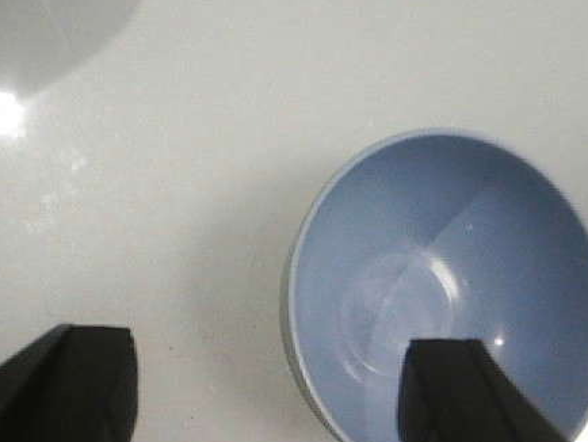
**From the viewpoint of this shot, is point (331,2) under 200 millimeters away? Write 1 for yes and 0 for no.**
0

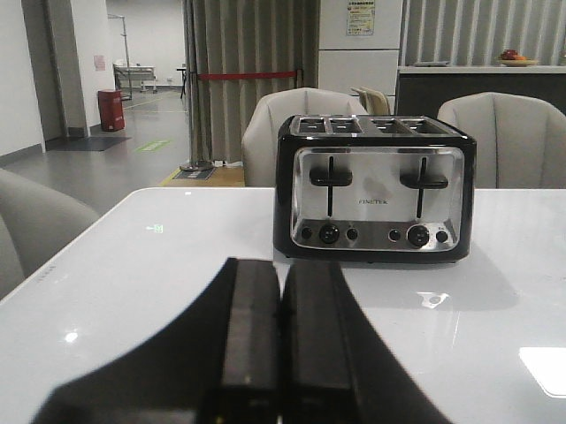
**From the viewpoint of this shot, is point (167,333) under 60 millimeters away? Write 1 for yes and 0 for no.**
0

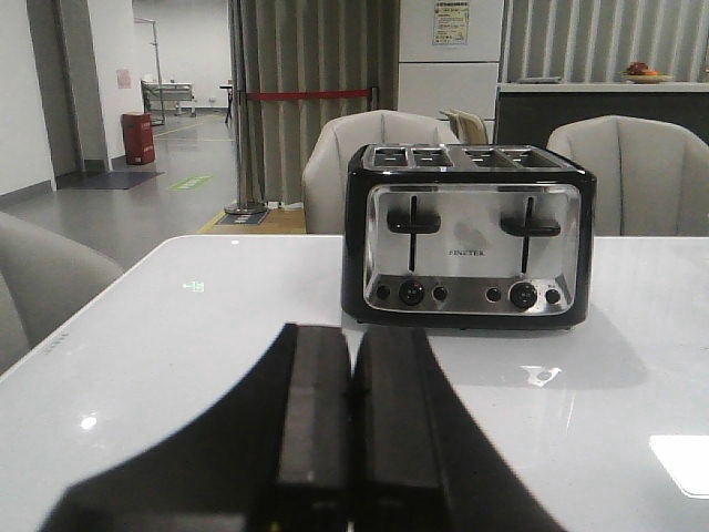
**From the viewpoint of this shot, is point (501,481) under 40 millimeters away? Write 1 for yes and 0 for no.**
0

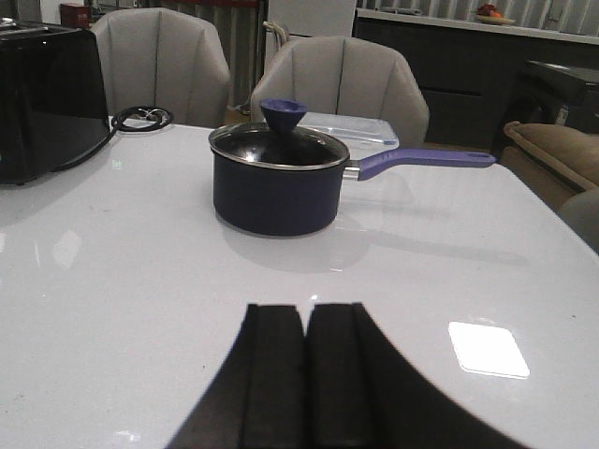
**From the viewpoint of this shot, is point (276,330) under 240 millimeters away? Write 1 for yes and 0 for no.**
1

